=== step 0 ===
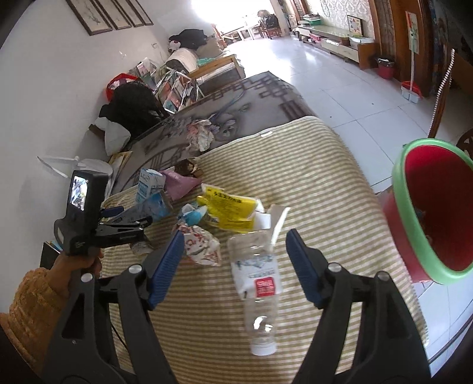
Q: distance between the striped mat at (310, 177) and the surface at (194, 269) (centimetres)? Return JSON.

{"answer_cm": 25.3}

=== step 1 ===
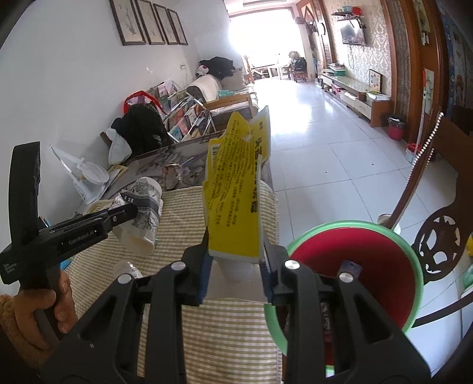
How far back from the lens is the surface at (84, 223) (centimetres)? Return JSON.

{"answer_cm": 11.0}

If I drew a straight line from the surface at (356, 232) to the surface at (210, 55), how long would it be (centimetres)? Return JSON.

{"answer_cm": 385.5}

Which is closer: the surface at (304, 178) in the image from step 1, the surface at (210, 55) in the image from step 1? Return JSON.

{"answer": "surface at (304, 178) in the image from step 1"}

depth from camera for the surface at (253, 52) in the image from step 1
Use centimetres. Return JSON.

{"answer_cm": 403.1}

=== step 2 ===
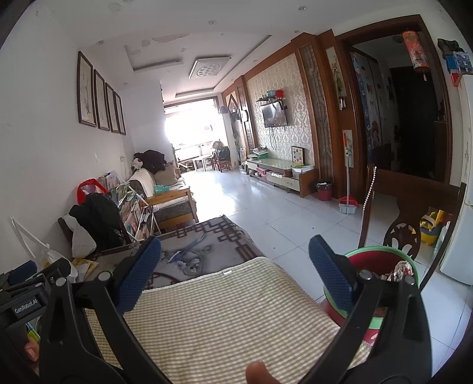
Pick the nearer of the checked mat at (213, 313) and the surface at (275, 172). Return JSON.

{"answer": "checked mat at (213, 313)"}

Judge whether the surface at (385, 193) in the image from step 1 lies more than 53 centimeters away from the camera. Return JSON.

{"answer": true}

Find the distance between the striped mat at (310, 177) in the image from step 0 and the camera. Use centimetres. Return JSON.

{"answer_cm": 29.2}

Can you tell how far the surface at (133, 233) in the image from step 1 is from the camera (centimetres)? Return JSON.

{"answer_cm": 17.7}

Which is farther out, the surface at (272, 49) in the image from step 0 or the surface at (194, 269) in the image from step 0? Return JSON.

{"answer": "surface at (272, 49) in the image from step 0"}

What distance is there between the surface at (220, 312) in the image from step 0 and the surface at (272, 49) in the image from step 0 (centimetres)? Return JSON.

{"answer_cm": 405.5}

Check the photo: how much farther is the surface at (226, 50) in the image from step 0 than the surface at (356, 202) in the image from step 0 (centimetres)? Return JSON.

{"answer_cm": 236.9}

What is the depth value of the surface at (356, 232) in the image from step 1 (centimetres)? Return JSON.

{"answer_cm": 25.3}

